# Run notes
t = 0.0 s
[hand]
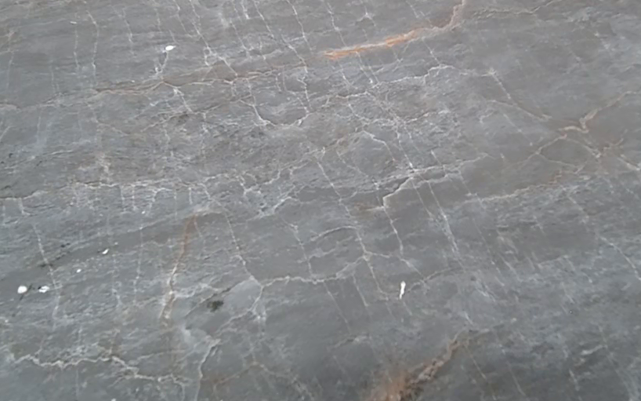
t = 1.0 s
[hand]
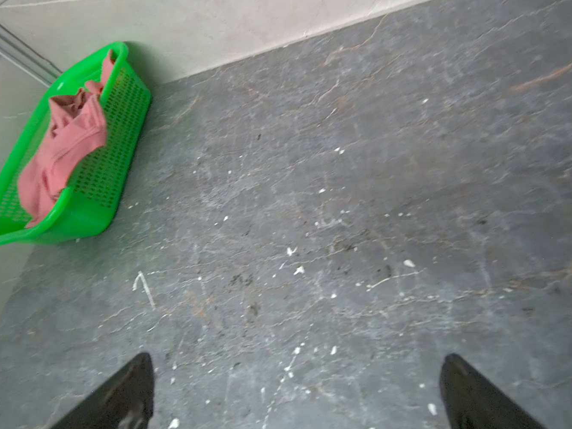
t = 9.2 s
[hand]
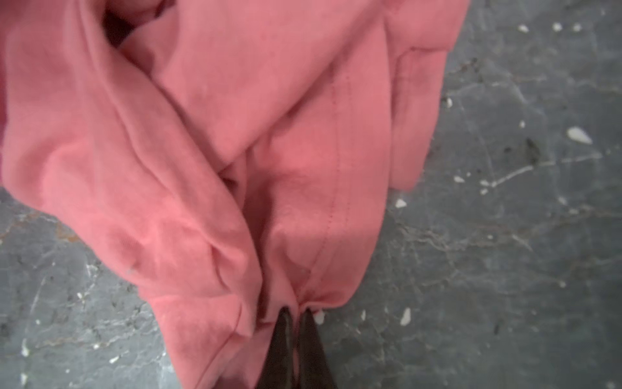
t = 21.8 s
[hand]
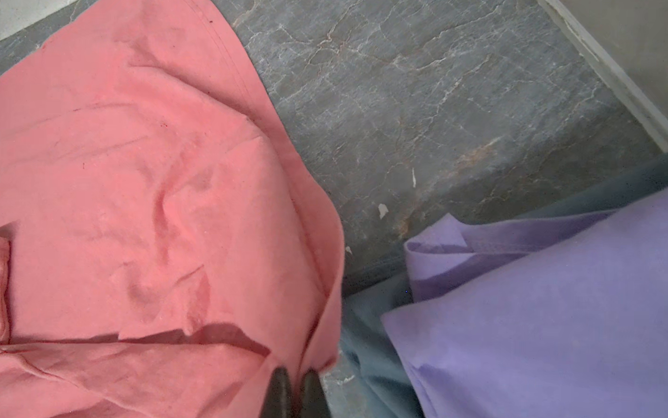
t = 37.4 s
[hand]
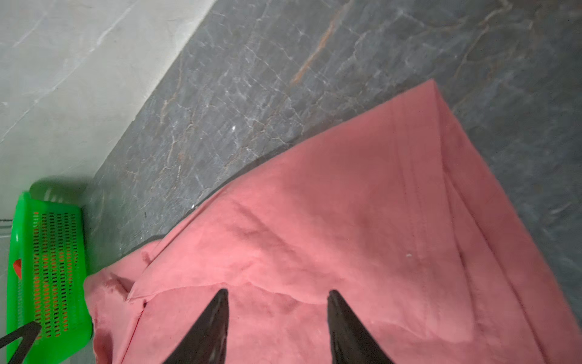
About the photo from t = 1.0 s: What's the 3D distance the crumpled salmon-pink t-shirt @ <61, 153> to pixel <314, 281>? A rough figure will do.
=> 15 inches.
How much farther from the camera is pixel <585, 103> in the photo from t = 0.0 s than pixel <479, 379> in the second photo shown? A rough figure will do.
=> 7 inches.
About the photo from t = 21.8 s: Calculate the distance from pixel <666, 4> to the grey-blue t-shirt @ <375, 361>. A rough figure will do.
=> 13 inches.
